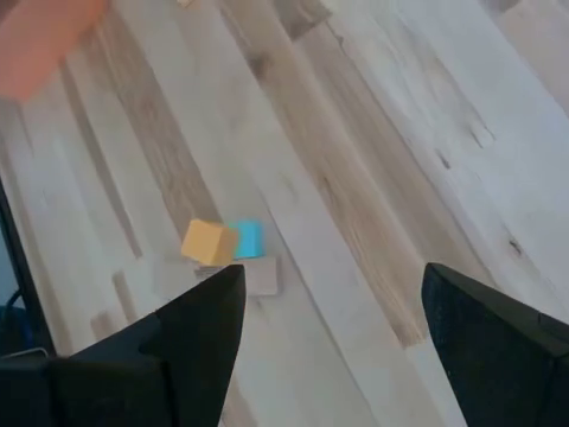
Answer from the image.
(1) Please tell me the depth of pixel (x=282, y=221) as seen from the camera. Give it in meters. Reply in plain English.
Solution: Approximately 0.32 m.
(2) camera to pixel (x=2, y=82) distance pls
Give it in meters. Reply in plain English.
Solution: The depth is 0.43 m.
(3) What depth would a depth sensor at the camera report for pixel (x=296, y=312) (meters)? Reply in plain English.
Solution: Estimated at 0.31 m.
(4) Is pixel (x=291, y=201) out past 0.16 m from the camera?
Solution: yes
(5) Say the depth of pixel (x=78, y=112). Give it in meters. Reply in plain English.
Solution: Around 0.43 m.
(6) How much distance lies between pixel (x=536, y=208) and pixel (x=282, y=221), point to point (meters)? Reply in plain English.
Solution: Looks like 0.19 m.
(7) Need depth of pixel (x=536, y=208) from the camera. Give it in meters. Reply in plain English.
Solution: Estimated at 0.25 m.
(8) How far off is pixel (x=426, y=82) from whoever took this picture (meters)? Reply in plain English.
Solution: Roughly 0.29 m.
